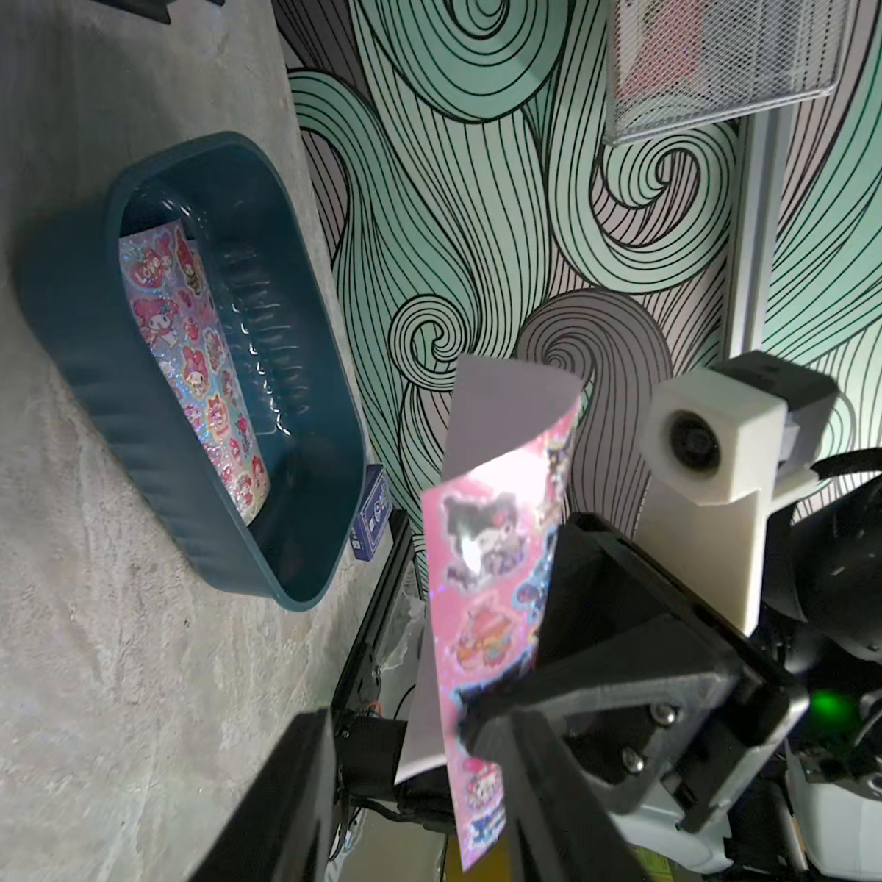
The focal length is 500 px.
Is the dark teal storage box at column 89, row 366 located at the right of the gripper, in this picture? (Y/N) N
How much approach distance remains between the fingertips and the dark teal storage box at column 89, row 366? 0.147 meters
